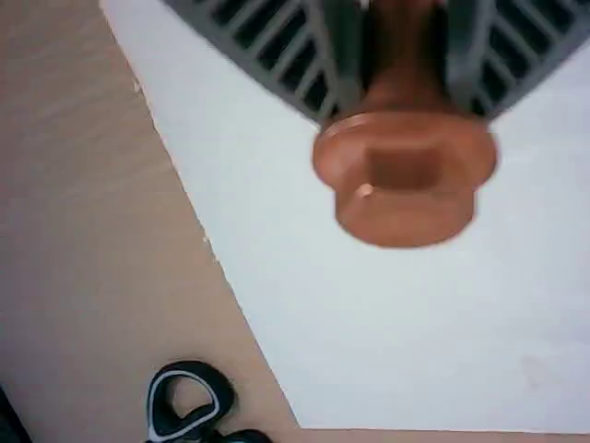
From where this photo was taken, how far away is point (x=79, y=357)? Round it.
roughly 22 cm

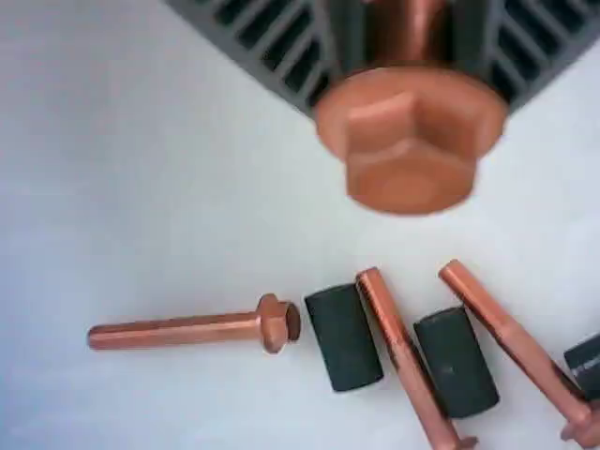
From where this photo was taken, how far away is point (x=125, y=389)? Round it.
roughly 23 cm

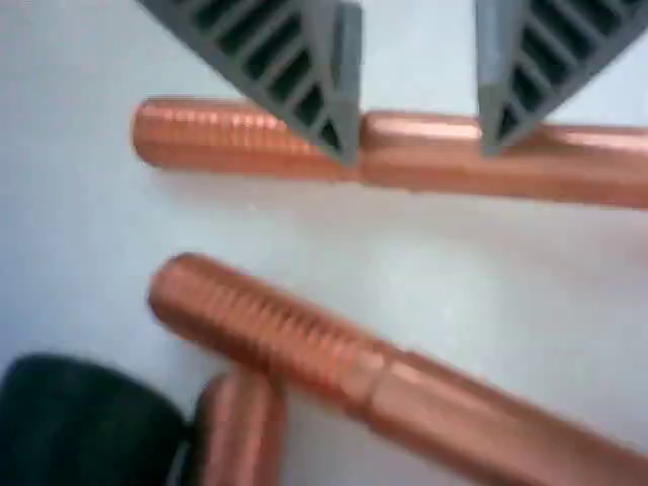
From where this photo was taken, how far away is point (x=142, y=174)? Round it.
roughly 14 cm

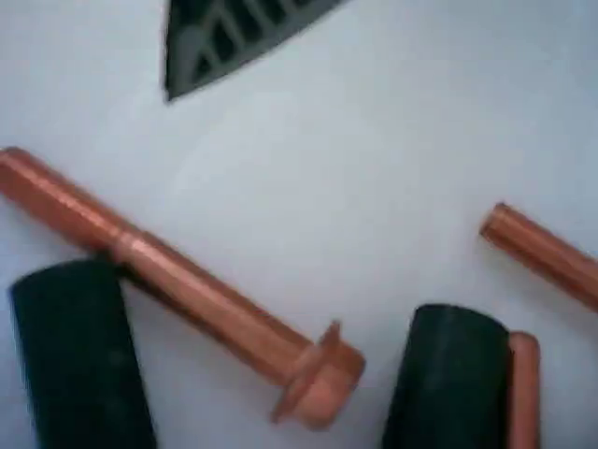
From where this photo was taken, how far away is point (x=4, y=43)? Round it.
roughly 17 cm

